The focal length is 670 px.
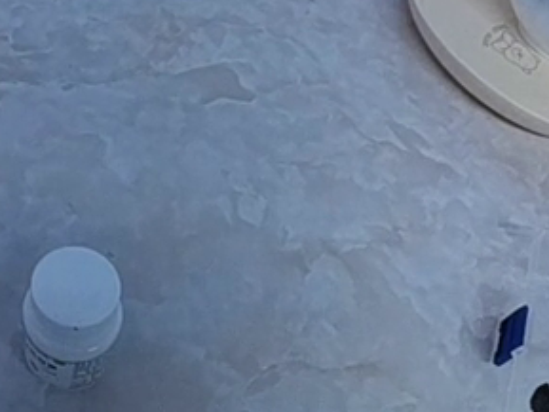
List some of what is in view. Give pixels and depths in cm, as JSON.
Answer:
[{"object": "small white bottle", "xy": [73, 314], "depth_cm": 19.6}]

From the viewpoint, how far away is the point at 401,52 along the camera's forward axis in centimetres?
42.0

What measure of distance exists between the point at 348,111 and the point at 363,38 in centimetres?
6.9

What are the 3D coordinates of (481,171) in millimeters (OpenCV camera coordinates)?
(120, -18, 378)

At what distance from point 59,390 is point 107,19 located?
0.685ft

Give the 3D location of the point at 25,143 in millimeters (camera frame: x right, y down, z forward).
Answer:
(-114, -27, 293)

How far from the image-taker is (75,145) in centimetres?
30.1

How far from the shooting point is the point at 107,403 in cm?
24.2

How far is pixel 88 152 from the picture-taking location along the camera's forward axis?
0.991ft

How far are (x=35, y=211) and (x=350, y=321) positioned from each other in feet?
0.477

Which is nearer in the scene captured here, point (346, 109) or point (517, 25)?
point (346, 109)

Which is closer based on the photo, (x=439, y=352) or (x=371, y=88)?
(x=439, y=352)

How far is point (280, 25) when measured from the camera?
0.397 meters

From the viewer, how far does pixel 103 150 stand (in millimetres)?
305

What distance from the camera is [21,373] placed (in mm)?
237

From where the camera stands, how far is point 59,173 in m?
0.290

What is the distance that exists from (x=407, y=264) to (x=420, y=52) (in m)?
0.168

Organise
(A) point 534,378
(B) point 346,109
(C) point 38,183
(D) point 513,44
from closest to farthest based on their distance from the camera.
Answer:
(C) point 38,183
(A) point 534,378
(B) point 346,109
(D) point 513,44
